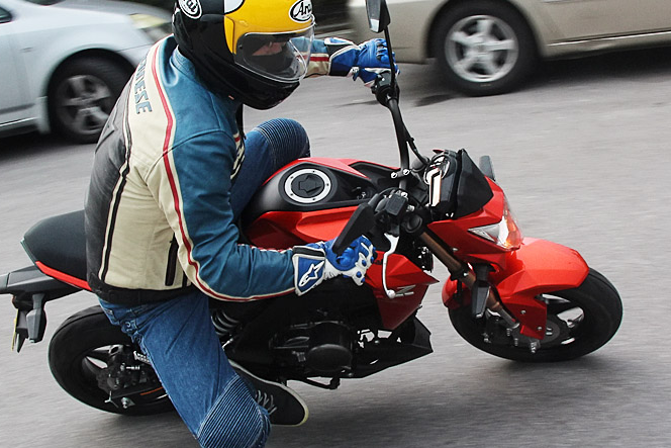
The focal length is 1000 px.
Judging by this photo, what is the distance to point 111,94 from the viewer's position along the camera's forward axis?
7.21 metres

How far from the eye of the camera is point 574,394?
3.48 metres

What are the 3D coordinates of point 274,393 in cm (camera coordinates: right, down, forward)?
(-20, 54, 323)

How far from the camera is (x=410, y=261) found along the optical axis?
10.1 feet

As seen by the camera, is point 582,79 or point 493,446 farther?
point 582,79

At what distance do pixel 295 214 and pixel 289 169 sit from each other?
164 mm

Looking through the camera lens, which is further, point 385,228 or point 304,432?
point 304,432

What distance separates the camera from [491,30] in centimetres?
701

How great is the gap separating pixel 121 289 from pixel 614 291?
1657mm

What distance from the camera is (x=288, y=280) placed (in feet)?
8.99

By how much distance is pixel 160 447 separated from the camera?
3565 mm

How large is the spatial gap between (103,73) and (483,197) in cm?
479

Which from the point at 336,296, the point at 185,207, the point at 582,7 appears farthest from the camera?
the point at 582,7

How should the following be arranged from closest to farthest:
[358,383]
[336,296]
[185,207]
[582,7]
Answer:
[185,207]
[336,296]
[358,383]
[582,7]

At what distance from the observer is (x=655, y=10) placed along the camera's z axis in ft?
22.2

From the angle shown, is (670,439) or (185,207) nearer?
(185,207)

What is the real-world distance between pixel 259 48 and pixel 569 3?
466 cm

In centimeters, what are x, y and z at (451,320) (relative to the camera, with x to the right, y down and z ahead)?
(41, 34, 361)

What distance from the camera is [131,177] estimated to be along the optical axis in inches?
109

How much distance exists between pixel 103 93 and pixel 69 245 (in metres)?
4.19

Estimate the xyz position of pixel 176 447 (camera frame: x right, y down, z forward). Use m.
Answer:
(-0.56, 0.79, 3.55)

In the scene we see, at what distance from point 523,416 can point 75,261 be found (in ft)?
5.12

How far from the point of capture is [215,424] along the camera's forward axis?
9.61ft
